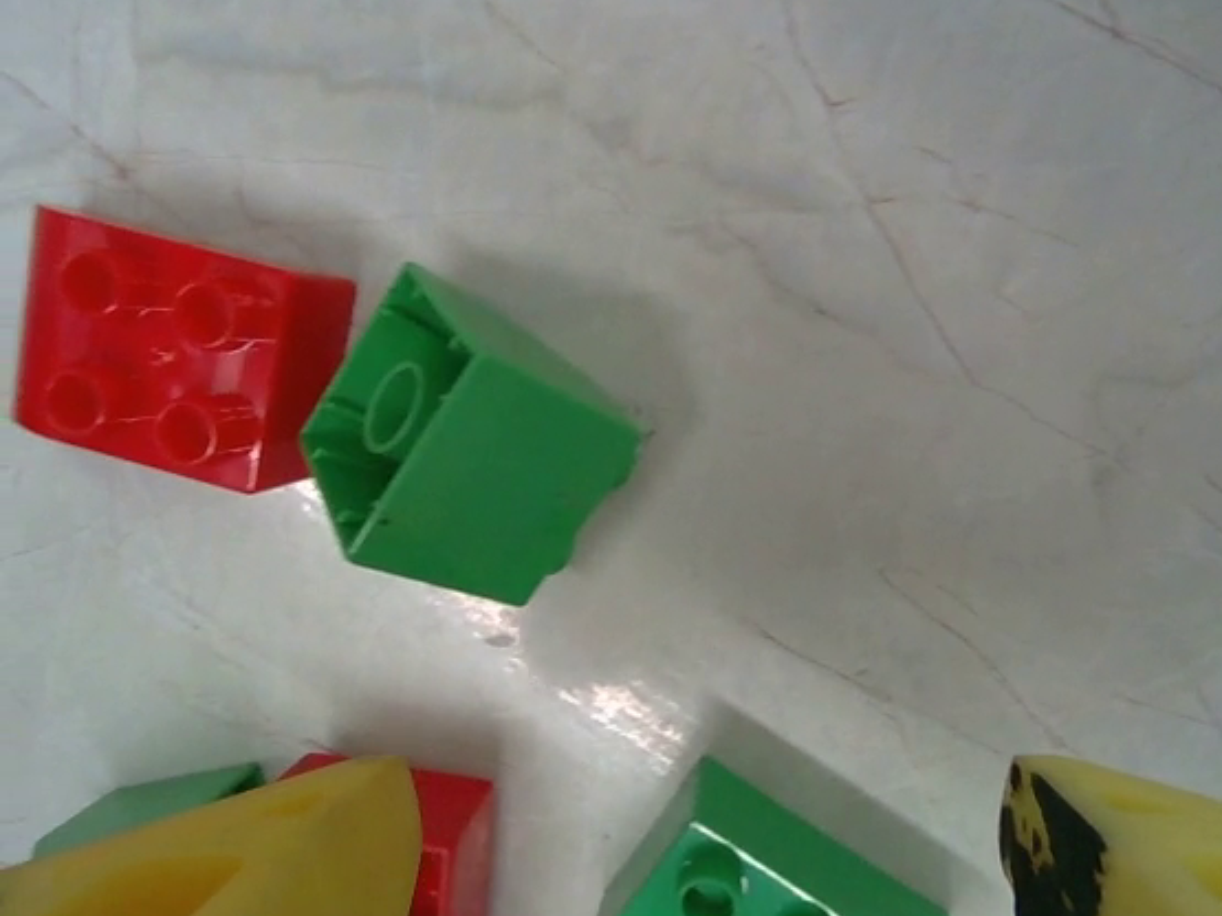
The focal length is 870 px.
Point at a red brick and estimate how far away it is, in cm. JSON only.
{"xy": [177, 344], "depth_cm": 11.6}
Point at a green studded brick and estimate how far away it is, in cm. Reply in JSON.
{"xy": [771, 914], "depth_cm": 12.1}
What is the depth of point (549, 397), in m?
0.109
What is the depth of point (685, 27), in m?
0.123
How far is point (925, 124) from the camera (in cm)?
12.2
